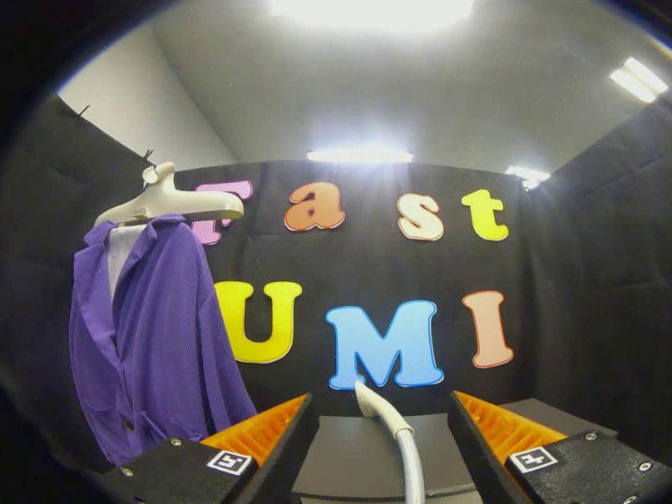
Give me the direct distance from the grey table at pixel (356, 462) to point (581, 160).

1.131 m

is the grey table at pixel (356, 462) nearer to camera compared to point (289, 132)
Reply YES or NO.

YES

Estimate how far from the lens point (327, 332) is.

0.824 m

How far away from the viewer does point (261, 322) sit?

0.845 m

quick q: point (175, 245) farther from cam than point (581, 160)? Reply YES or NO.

NO

